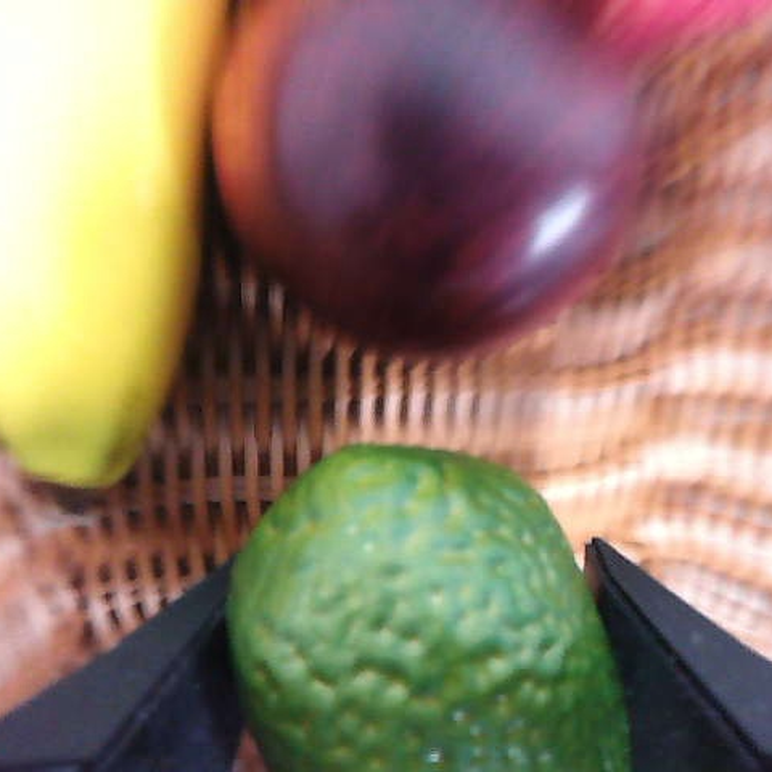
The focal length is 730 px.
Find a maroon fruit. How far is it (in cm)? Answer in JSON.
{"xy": [418, 160], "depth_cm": 9.8}
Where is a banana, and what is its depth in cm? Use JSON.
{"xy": [57, 209], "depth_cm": 10.5}
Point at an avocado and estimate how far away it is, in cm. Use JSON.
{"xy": [418, 634], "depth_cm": 7.7}
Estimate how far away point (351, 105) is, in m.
0.097
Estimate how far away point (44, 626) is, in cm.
15.8
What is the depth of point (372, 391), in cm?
16.4
